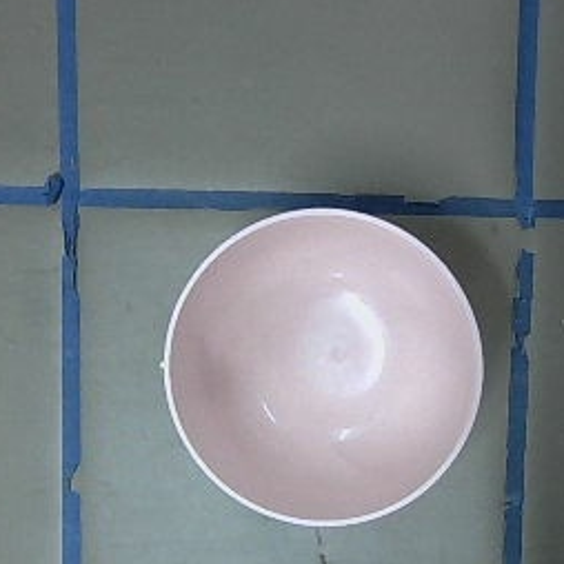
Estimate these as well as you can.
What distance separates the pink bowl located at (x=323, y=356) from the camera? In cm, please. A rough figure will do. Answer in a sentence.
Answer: The pink bowl located at (x=323, y=356) is at a depth of 54 cm.
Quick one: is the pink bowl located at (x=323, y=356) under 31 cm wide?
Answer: Yes
